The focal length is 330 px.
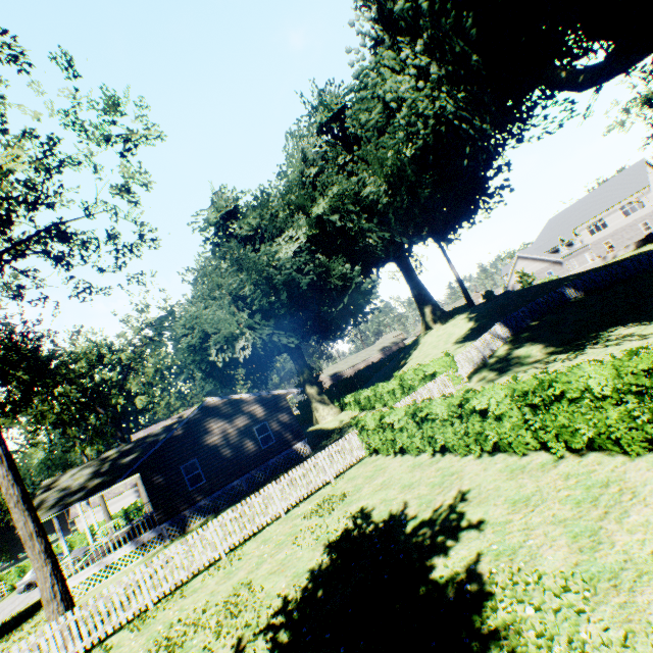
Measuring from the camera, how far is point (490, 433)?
29.4 feet

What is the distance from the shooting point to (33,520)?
1153 centimetres

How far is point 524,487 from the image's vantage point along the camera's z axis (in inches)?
282

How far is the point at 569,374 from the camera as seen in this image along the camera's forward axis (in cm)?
726

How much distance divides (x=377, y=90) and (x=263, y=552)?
2230cm

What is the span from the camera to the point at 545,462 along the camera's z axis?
25.2 feet

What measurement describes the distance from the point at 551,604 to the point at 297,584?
18.2 ft

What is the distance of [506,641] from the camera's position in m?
4.21

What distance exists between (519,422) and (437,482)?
2.97 metres

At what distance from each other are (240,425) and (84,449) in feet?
81.8

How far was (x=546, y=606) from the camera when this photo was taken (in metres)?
4.39

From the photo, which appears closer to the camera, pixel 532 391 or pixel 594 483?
pixel 594 483

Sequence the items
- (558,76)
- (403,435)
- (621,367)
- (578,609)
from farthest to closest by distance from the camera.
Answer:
(558,76) > (403,435) > (621,367) > (578,609)

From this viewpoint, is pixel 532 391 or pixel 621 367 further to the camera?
pixel 532 391

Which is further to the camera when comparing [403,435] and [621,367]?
[403,435]

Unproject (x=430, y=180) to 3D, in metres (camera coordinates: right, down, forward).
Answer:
(10.59, -14.97, 33.38)

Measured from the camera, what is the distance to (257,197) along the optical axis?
32625 millimetres

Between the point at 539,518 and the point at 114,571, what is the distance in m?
22.6

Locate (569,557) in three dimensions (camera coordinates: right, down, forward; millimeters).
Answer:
(3674, 3489, 4930)

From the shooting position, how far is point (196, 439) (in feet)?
70.1

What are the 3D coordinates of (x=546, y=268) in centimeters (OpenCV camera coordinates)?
(3609, -946, 5359)

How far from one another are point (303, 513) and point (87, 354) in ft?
131

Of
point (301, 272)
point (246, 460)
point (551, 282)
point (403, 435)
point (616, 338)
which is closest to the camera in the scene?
point (403, 435)
